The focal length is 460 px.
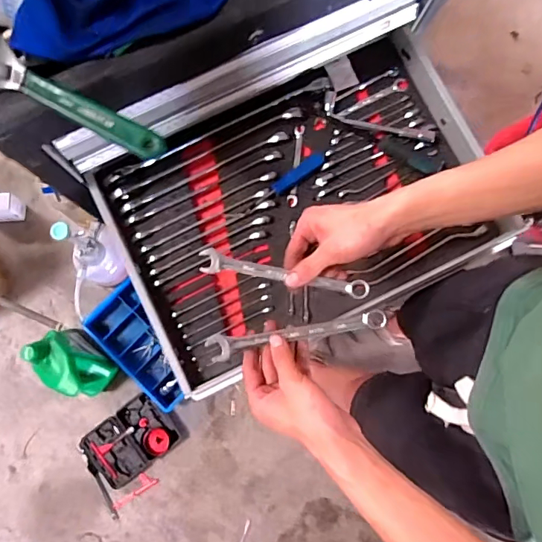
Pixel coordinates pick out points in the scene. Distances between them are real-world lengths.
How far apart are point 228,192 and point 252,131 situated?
0.372 feet

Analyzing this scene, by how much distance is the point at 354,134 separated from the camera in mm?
810

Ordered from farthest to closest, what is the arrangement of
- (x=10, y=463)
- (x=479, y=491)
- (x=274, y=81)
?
(x=10, y=463), (x=274, y=81), (x=479, y=491)

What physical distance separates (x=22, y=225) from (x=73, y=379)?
632mm

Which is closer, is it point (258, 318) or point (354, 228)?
point (354, 228)

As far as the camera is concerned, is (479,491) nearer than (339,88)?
Yes

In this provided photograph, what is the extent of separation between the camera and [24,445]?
1.409m

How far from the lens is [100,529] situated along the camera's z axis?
1.393 metres

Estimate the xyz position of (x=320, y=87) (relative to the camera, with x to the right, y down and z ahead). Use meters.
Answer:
(0.085, -0.323, 0.803)

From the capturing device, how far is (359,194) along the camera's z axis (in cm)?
79.3

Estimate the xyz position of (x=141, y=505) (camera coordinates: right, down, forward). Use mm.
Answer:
(-407, 734, 1415)

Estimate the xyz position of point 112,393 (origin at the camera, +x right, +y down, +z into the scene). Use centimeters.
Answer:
(-51.3, 39.4, 144.2)

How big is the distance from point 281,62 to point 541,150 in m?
0.420

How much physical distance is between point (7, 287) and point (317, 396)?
4.534 feet

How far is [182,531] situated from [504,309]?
1.321m

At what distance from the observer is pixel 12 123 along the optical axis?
1.610 ft

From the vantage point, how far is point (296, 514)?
1.498m

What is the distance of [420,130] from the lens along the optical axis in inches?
31.38

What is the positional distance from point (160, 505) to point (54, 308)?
0.721m

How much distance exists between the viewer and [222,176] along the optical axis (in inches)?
30.86

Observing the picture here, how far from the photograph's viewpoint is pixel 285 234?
2.540 ft

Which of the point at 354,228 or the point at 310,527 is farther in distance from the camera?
the point at 310,527

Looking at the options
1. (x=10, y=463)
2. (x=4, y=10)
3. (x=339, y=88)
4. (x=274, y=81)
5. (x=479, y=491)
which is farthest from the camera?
(x=10, y=463)
